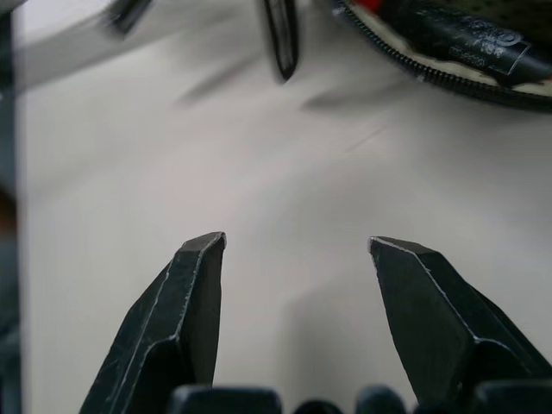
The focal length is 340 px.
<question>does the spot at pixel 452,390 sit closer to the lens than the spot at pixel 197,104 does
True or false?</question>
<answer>true</answer>
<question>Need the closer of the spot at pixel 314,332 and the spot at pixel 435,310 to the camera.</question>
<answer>spot at pixel 435,310</answer>
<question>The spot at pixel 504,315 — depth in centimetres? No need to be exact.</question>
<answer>6</answer>
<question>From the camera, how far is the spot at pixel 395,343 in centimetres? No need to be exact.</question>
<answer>8</answer>
